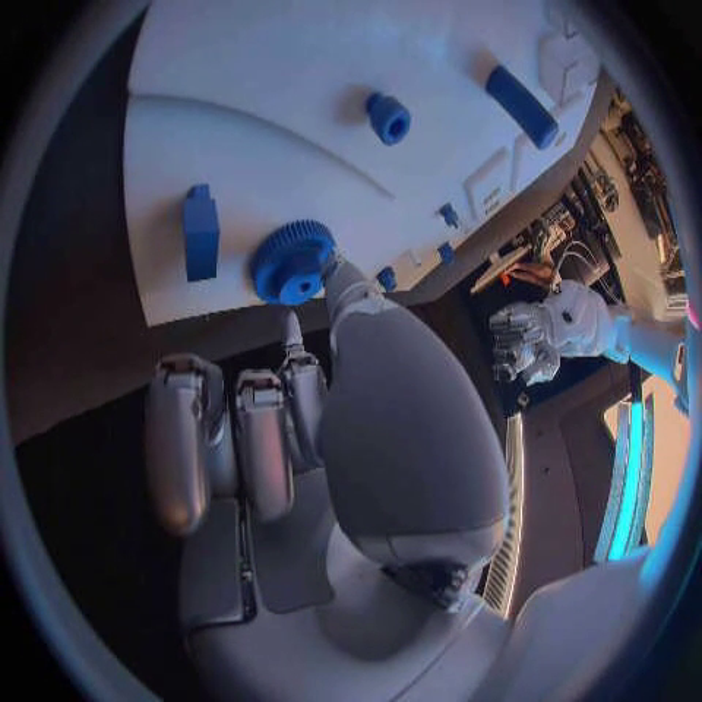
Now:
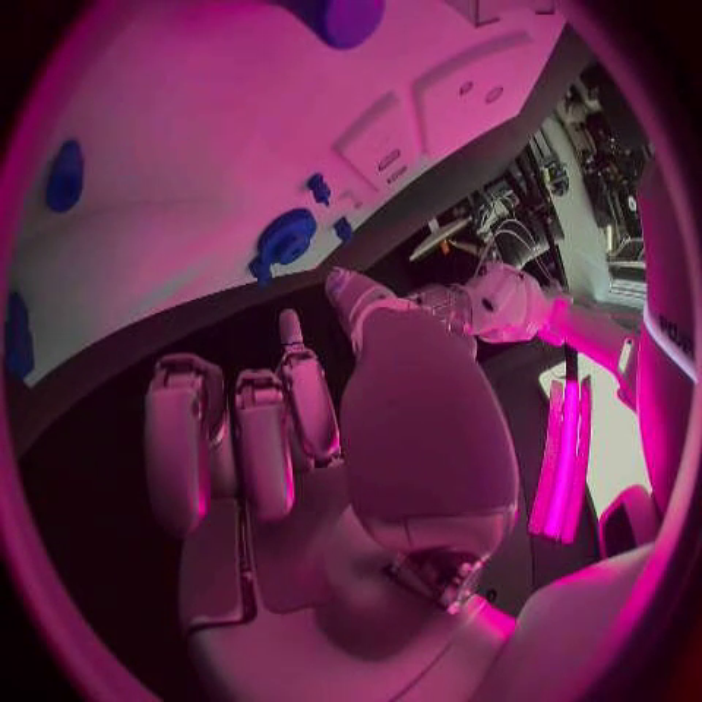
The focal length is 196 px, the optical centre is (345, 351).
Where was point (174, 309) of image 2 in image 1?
[308, 301]
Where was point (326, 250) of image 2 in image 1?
[422, 273]
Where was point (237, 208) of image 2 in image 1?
[399, 218]
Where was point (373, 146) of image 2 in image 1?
[487, 186]
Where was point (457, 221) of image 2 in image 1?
[516, 251]
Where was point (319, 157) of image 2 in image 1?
[454, 190]
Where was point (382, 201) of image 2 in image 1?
[473, 230]
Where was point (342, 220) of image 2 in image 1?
[446, 244]
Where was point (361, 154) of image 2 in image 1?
[479, 191]
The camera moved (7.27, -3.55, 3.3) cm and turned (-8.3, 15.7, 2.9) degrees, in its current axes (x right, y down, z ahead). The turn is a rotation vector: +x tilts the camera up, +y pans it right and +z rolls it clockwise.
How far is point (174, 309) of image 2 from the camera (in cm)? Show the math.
Same point in image 1: (308, 301)
Lens distortion: too large to triangulate
Estimated depth ≈ 15.0 cm
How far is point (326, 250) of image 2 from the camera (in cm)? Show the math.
Same point in image 1: (422, 273)
Lens distortion: too large to triangulate
Estimated depth ≈ 30.2 cm
